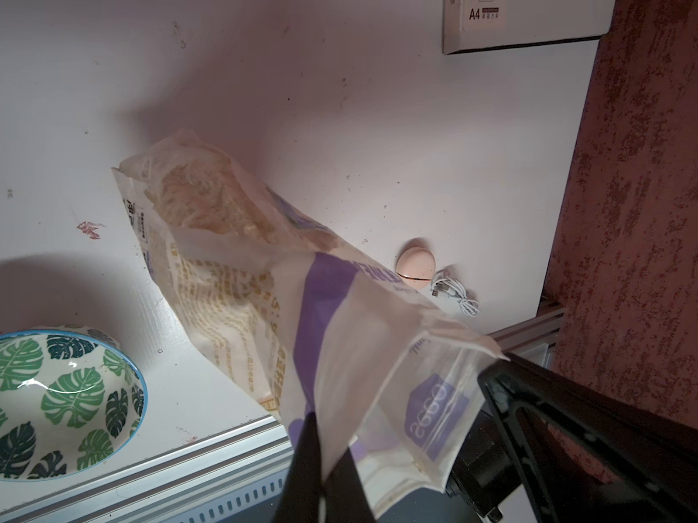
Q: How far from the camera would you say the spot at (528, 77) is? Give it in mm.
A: About 353 mm from the camera.
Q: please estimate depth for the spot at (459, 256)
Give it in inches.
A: Estimated at 15.7 in.
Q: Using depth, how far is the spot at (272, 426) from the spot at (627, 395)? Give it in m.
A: Estimated: 0.542 m.
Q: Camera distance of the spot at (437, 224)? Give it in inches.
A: Close to 14.4 in.
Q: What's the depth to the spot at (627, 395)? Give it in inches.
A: That's 19.6 in.
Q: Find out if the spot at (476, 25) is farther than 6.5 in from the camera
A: yes
